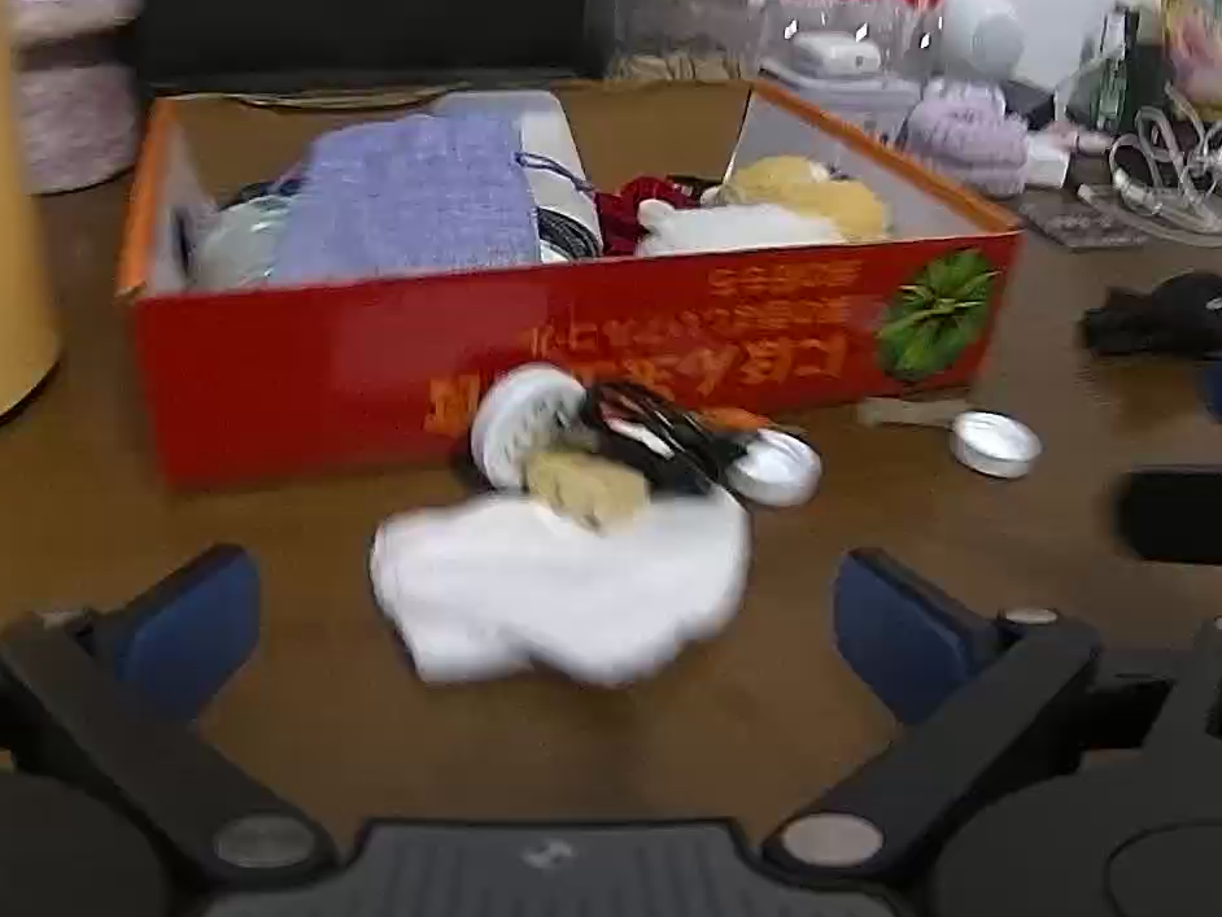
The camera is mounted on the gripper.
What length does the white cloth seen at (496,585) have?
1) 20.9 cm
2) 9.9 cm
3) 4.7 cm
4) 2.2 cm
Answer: 2
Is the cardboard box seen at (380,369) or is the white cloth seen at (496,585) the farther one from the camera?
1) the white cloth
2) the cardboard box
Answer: 2
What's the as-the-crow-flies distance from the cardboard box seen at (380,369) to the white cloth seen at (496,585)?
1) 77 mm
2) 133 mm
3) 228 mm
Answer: 1
